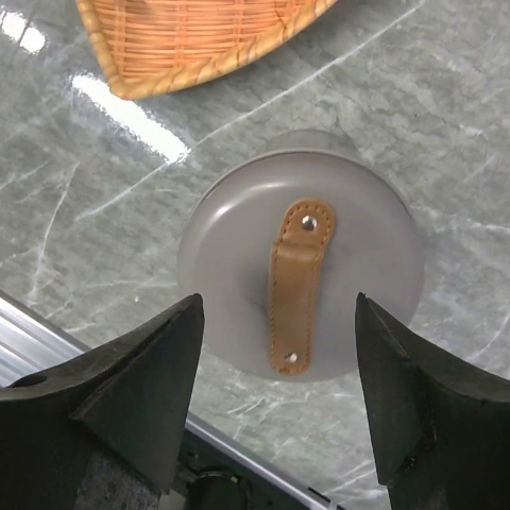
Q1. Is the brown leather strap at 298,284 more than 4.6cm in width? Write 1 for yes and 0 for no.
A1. 0

